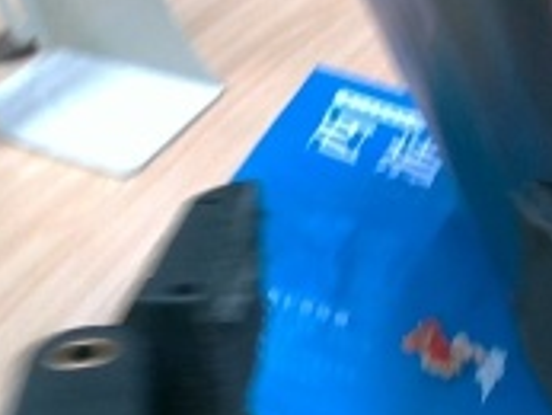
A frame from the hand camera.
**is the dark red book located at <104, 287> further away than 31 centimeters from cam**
Not in view

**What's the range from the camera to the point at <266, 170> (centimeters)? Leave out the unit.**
29.2

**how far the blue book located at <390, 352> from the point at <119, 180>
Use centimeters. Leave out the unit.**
18.9

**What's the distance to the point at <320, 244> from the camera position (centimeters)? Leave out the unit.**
26.0

